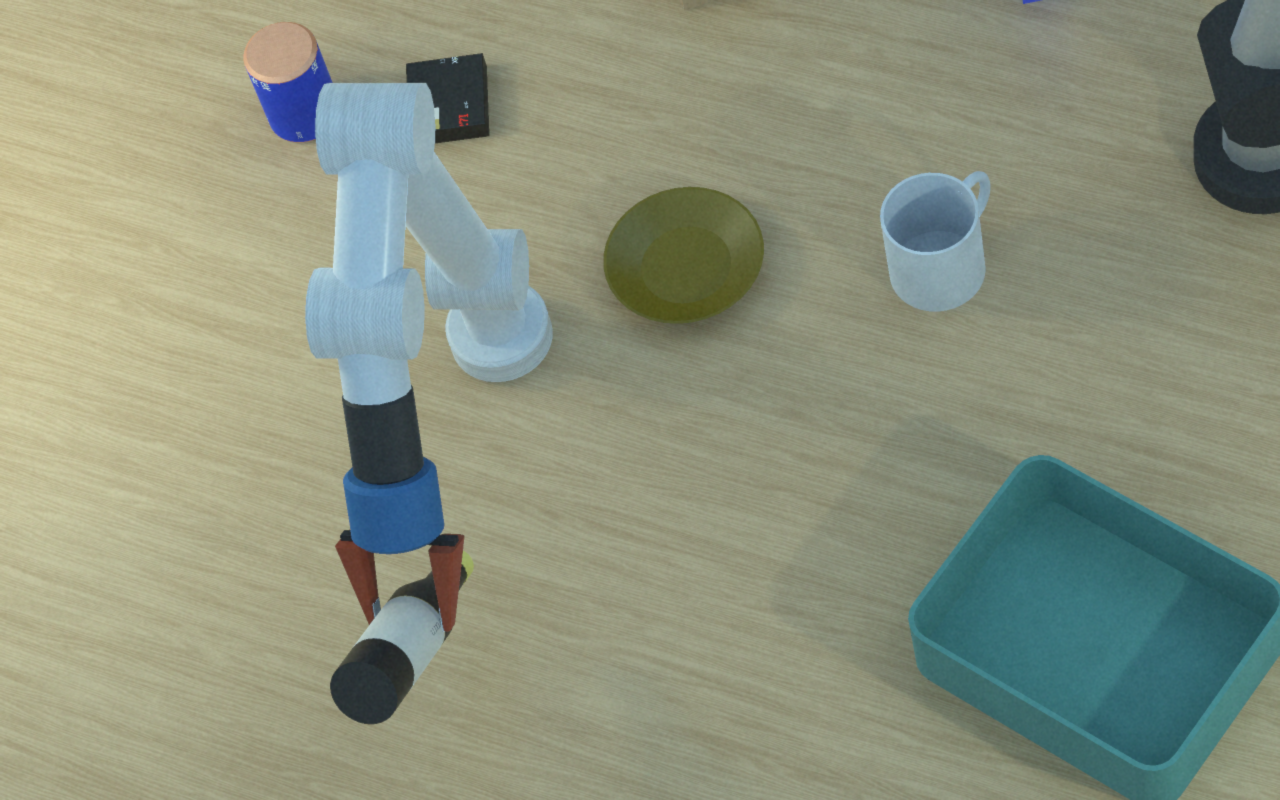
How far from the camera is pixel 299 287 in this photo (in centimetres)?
333.0

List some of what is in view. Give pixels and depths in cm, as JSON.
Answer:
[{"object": "bottle", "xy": [392, 652], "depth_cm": 285.0}, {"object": "bin", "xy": [1097, 629], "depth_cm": 301.1}]

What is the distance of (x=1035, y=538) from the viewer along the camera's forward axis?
3066mm

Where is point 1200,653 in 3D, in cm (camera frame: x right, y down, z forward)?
(49.0, 22.1, 298.5)

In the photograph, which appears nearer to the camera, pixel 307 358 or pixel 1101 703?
pixel 1101 703

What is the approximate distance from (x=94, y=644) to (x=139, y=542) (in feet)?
0.36

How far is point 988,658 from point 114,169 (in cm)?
104.4

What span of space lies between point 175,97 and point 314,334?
29.71 inches

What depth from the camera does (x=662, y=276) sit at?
326.8 centimetres

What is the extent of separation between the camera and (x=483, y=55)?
3.42m

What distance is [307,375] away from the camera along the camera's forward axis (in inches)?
129.00

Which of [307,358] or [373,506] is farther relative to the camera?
[307,358]

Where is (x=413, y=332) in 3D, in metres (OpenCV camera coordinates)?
(-0.186, -0.056, 2.811)

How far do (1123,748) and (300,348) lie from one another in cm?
89.2

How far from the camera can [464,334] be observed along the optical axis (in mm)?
3231

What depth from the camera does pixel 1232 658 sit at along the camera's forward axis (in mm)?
2978

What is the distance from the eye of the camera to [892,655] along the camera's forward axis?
3.03m
